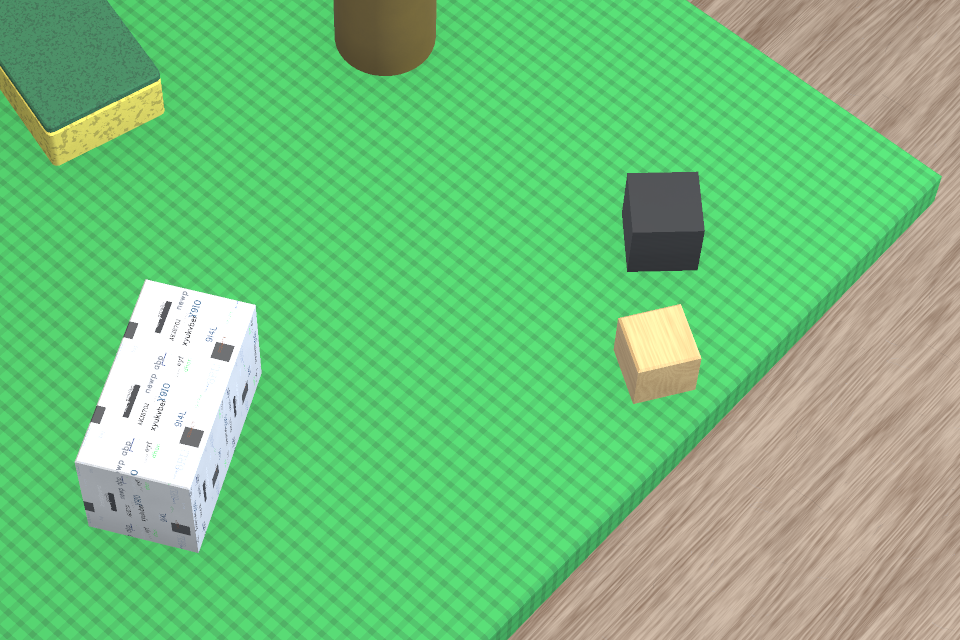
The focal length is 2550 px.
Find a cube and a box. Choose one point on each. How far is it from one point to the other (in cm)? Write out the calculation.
Cube: at (662, 221), depth ≈ 143.0 cm
Box: at (170, 416), depth ≈ 131.8 cm
Offset across the image ≈ 28.2 cm
Depth offset = 143.0 − 131.8 = 11.2 cm
Distance = √(offset across the image² + depth offset²) = √(28.2² + 11.2²) = 30.3 cm
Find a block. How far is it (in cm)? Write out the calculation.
Pixel: (657, 353)
Opposite edges: (647, 311), (667, 395)
Size in pixels = √((667 − 647)² + (395 − 311)²) = 86 px
True size ≈ 4.9 cm
Distance = focal length × true size ÷ size in pixels = 2550 × 4.9 ÷ 86 = 145.3 cm
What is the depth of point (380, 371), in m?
1.421
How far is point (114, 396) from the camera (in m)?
1.324
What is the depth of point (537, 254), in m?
1.465
